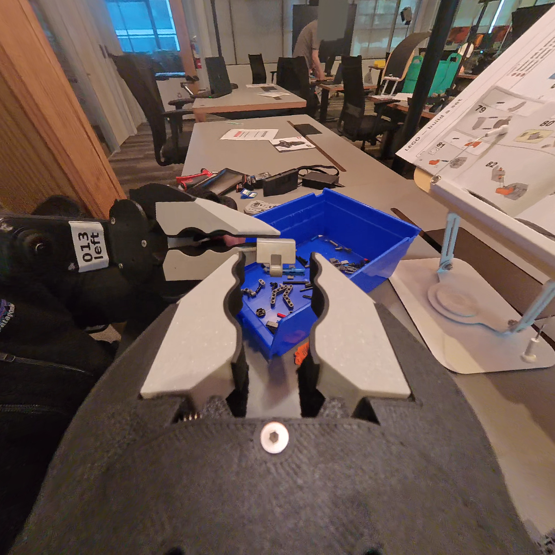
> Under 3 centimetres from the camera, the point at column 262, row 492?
no
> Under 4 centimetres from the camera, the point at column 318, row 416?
no
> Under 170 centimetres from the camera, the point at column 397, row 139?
no
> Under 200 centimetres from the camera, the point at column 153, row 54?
no
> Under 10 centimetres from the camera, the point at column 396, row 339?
yes
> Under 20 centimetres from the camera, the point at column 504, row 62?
no
